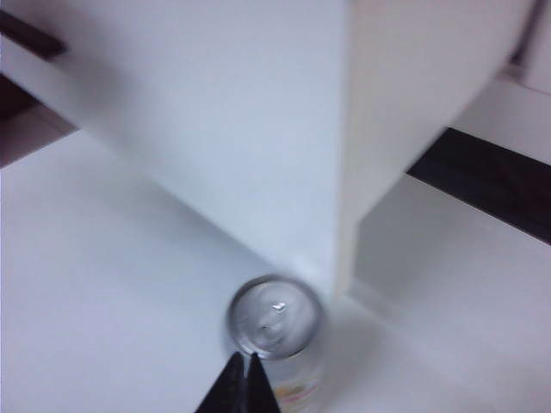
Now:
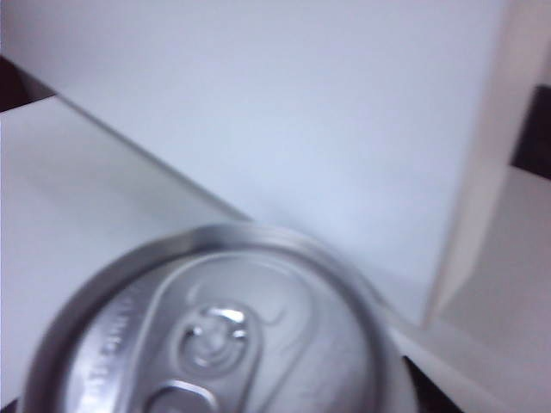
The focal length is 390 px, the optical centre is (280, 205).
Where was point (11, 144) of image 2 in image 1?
[79, 168]
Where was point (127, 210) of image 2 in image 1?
[179, 222]
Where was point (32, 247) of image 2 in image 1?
[125, 251]
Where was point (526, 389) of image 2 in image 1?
[407, 321]
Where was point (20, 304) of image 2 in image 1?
[131, 288]
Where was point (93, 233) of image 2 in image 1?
[161, 240]
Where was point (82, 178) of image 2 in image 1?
[141, 198]
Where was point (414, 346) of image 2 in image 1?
[354, 302]
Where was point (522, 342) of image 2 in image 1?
[410, 297]
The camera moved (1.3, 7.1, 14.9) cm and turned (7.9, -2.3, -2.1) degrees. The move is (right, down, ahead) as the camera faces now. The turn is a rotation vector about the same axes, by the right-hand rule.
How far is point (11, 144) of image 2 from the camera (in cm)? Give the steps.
Match in image 1: (79, 168)
Lens distortion: small
With the camera's turn undone = (79, 168) rotated by (-7.9, 2.3, 2.1) degrees = (100, 215)
Parallax in x = 100 - 11 = 89 px
Pixels from centre = 100 - 280 = -180 px
Depth = (focal length * move right - pixels from centre * move ahead) / parallax = (390 * 1.3 - (-180) * 14.9) / 89 = (507 - (-2682)) / 89 = 3189 / 89 = 35.8 cm
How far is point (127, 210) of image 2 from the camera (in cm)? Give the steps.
Match in image 1: (179, 222)
Lens distortion: small
With the camera's turn undone = (179, 222) rotated by (-7.9, 2.3, 2.1) degrees = (193, 273)
Parallax in x = 193 - 127 = 66 px
Pixels from centre = 193 - 280 = -87 px
Depth = (focal length * move right - pixels from centre * move ahead) / parallax = (390 * 1.3 - (-87) * 14.9) / 66 = (507 - (-1296.3)) / 66 = 1803.3 / 66 = 27.3 cm
